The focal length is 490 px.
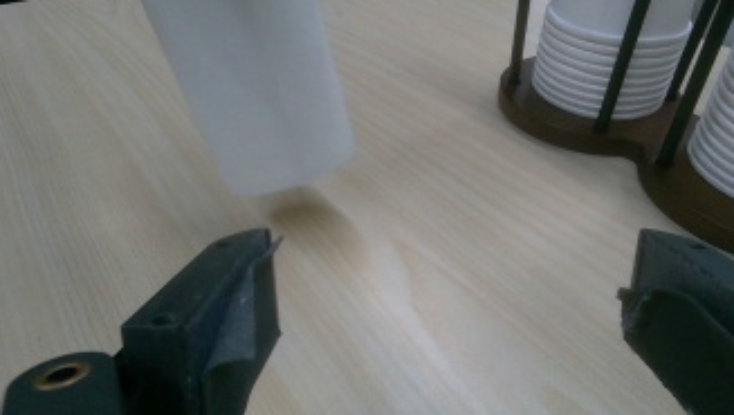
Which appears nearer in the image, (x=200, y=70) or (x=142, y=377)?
(x=142, y=377)

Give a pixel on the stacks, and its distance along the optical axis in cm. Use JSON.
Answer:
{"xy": [607, 43], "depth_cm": 22.9}

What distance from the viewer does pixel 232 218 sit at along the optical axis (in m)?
0.220

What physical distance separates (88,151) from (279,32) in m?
0.159

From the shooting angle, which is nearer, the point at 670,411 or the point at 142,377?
the point at 142,377

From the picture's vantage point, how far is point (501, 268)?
0.191 metres

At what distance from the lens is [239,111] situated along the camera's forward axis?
165mm

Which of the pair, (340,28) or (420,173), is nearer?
(420,173)

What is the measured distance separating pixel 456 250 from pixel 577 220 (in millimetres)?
59

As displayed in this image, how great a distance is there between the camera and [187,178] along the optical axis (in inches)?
9.59

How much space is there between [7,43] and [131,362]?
408 mm

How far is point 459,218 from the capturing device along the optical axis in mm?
214

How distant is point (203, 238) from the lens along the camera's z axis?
21.1 centimetres

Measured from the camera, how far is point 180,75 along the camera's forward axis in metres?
0.166

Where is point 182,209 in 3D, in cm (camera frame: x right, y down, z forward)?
(-8.2, 0.1, 22.6)

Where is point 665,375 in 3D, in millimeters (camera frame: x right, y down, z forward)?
(54, 30, 82)

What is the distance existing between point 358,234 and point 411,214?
0.027 metres

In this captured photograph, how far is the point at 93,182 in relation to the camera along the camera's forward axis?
24.3 centimetres

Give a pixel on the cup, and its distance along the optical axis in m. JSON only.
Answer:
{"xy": [252, 77], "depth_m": 0.160}
